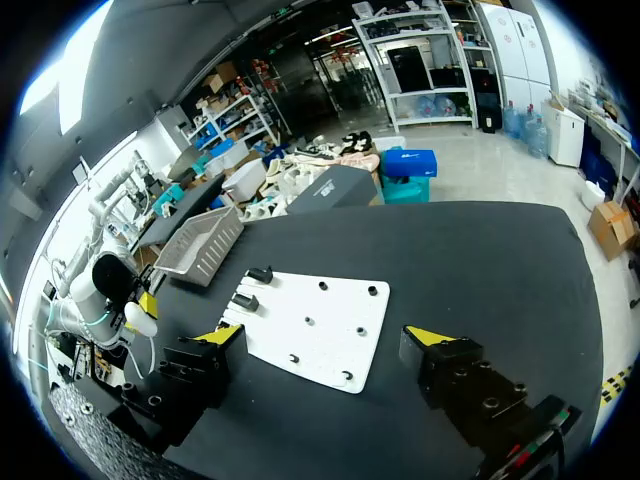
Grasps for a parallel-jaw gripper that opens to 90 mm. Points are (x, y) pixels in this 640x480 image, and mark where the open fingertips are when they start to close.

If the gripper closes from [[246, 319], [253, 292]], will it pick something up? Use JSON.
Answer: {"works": true}

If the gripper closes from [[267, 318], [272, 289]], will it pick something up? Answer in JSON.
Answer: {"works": false, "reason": "slips"}

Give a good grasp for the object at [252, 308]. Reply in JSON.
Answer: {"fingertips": [[239, 317], [259, 293]]}

